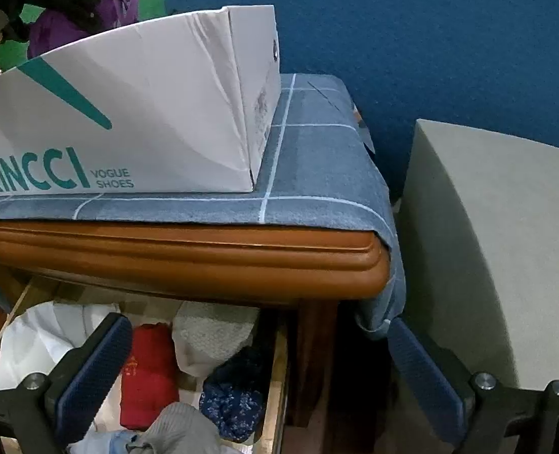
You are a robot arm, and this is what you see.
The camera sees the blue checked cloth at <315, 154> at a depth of 23.1cm.
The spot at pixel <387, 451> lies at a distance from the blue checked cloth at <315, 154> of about 36.3cm.
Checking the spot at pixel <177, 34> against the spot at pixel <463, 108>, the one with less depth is the spot at pixel <177, 34>.
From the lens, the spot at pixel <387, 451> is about 30.3cm away.
